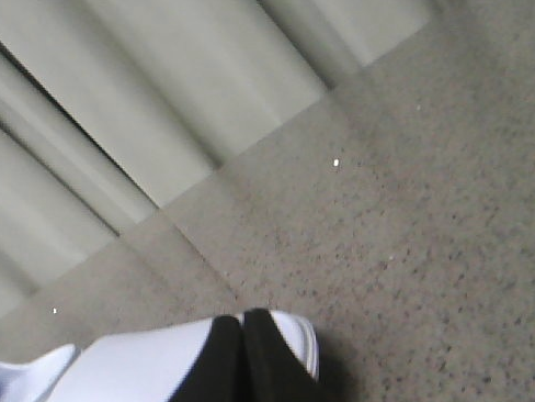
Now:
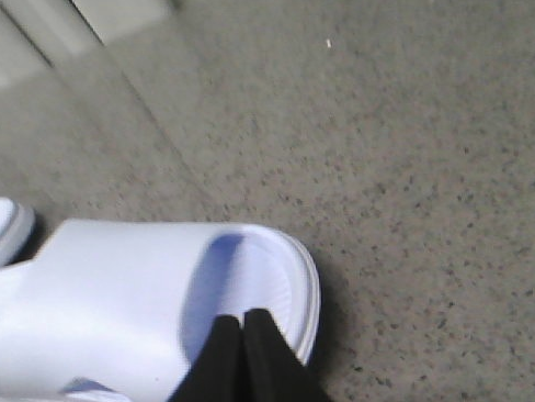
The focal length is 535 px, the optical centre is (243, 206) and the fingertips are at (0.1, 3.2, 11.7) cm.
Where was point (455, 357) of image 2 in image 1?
[455, 394]
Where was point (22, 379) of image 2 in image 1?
out of view
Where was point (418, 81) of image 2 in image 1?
[410, 173]
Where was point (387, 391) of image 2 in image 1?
out of view
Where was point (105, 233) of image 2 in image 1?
[135, 340]
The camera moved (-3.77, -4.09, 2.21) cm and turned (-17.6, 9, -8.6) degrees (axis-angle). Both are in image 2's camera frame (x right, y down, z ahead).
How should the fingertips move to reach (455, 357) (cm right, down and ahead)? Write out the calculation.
Match in image 1: (455, 394)
Lens distortion: small
Corrected for the turn = (455, 394) rotated by (17.6, -9, 8.6) degrees = (338, 239)
Parallax in y = 239 - 357 = -118 px
Pixels from centre = 239 - 206 = 33 px
Depth = (focal length · move down - pixels from centre · move ahead) / parallax = (535 · (-4.09) - 33 · 2.21) / (-118) = (-2188.15 - 72.93) / (-118) = -2261.08 / (-118) = 19.2 cm
Right of the camera = (x - centre x) · depth / focal length = (455 - 243) · 19.2 / 535 = 7.6 cm
Down from the camera = (y - centre y) · depth / focal length = (357 - 206) · 19.2 / 535 = 5.4 cm
Offset = (right, down, depth) - fingertips = (7.6, 5.4, 19.2) - (0.1, 3.2, 11.7) = (7.5, 2.2, 7.5) cm
Between the fingers? no
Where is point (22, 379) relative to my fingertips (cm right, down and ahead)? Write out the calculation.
Match in image 1: out of view, so can't triangulate
Estimated depth ≈ 22.2 cm
Right of the camera = (x - centre x) · depth / focal length = (22 - 243) · 22.2 / 535 = -9.2 cm
Down from the camera = (y - centre y) · depth / focal length = (379 - 206) · 22.2 / 535 = 7.2 cm
Offset = (right, down, depth) - fingertips = (-9.2, 7.2, 22.2) - (0.1, 3.2, 11.7) = (-9.3, 4.0, 10.5) cm
Between the fingers? no
